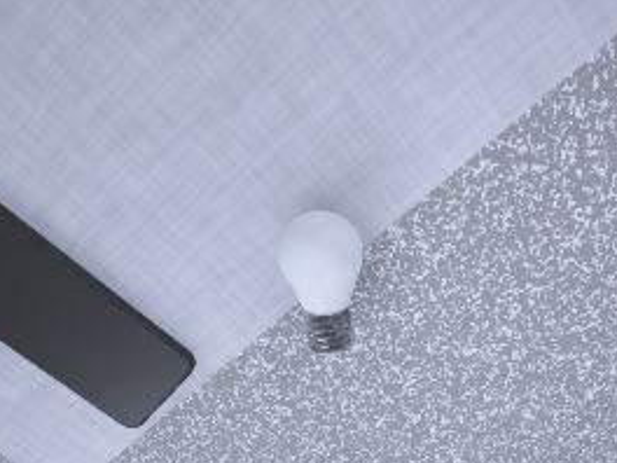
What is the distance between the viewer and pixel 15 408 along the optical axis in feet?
1.191

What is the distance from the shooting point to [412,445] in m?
0.326

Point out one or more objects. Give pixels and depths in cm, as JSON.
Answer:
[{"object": "phone", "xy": [50, 309], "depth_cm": 33.1}, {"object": "bulb", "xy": [323, 277], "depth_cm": 26.3}]

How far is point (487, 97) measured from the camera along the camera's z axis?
0.898 feet

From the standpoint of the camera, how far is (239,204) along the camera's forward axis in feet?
1.006

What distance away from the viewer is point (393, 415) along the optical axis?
1.060 ft
